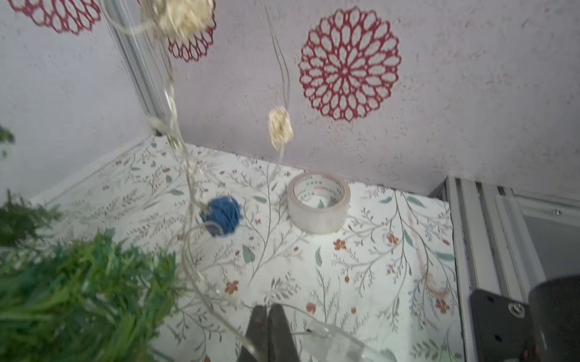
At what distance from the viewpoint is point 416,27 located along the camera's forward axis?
1.141 ft

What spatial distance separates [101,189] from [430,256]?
0.616 metres

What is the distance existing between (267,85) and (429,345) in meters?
0.478

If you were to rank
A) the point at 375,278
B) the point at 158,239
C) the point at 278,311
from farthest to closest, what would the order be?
1. the point at 158,239
2. the point at 375,278
3. the point at 278,311

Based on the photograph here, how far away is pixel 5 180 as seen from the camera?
0.389 m

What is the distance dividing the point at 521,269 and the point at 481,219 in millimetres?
79

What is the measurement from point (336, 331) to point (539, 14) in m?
0.423

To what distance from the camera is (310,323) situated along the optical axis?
26.5 cm

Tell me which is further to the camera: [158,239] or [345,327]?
[158,239]

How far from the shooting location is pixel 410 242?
34.7 cm

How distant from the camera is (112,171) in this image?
510 mm

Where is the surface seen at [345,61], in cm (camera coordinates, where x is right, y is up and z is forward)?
(9.3, 19.4, 41.0)

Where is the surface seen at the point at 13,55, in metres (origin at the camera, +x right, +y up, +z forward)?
(-0.483, 0.207, 0.367)

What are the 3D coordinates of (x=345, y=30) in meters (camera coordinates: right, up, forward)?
(0.087, 0.229, 0.384)

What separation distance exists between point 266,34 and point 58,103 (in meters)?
0.440

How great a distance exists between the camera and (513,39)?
1.047 ft

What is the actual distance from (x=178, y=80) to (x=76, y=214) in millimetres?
387

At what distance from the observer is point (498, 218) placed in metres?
0.371

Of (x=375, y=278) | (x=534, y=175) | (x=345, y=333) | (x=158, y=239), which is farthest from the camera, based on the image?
(x=534, y=175)

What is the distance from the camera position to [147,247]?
34.7 centimetres

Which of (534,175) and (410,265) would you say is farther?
(534,175)

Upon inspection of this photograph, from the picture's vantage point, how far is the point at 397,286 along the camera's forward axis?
0.979 ft

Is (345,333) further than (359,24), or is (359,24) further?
(359,24)
